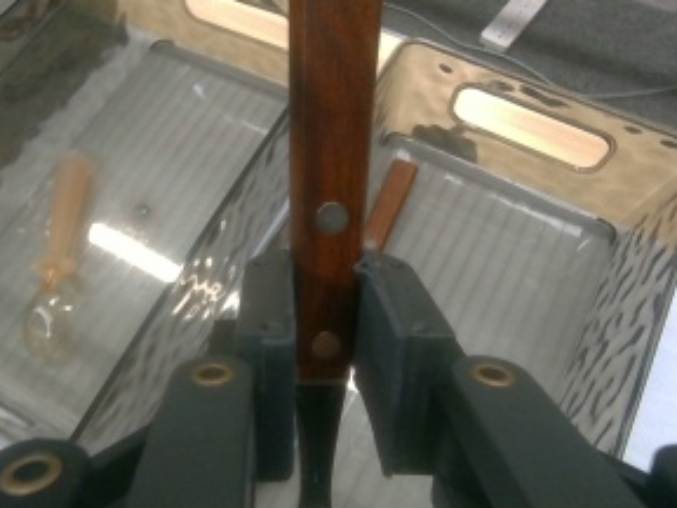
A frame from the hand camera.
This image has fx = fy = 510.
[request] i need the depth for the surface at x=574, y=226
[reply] Around 320 millimetres.
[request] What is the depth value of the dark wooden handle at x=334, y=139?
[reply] Around 78 millimetres.
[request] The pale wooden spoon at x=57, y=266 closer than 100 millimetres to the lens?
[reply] No.
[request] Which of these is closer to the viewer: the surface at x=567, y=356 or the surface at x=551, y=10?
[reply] The surface at x=567, y=356.
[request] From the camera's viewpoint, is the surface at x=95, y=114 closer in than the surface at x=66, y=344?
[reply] No.
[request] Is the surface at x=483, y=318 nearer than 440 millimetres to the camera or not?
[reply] Yes.
